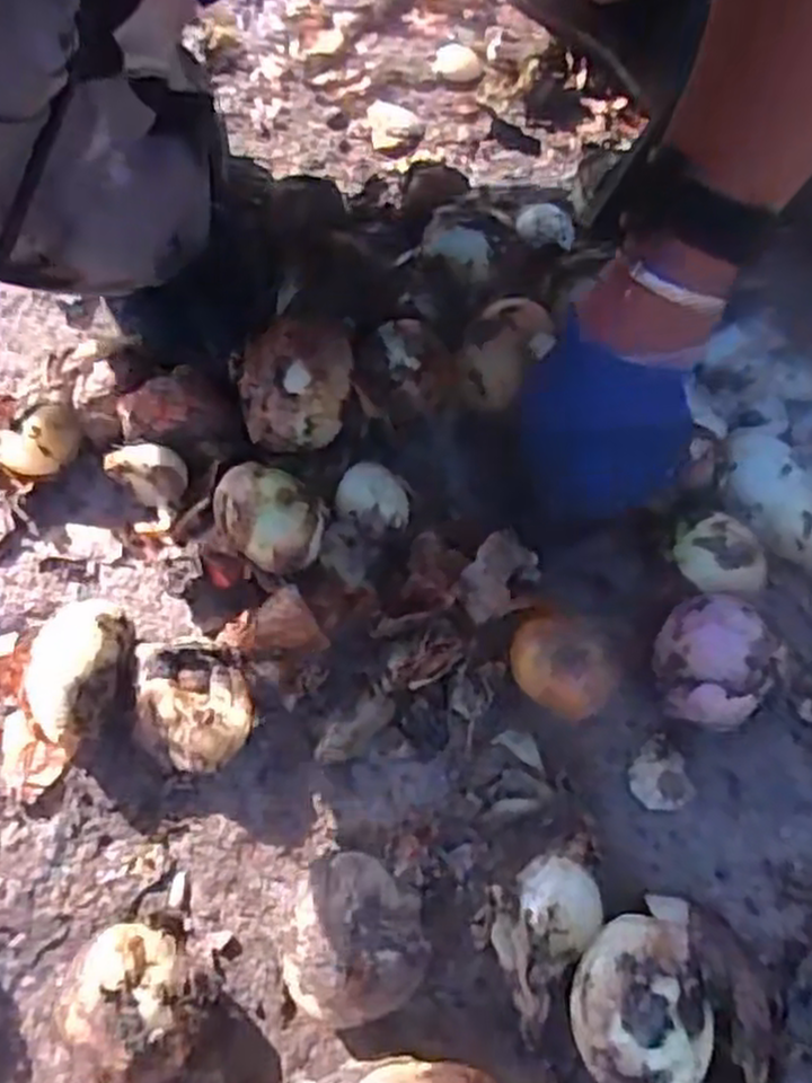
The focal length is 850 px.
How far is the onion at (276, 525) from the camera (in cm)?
46.1
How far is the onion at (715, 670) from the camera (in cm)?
43.0
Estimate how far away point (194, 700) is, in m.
0.42
